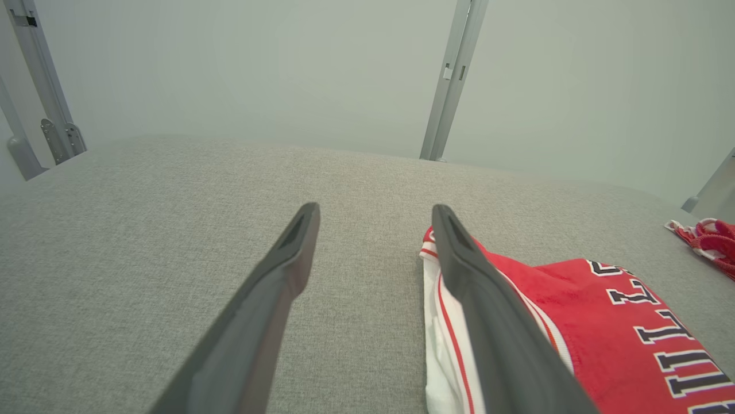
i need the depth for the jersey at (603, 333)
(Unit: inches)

7.3

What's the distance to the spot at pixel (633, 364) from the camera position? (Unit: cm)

17.3

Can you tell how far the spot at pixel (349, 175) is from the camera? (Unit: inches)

15.3

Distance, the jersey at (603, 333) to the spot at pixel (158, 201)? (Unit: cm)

40.6

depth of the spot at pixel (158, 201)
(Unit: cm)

28.9

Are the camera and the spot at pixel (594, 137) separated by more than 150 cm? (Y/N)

N.

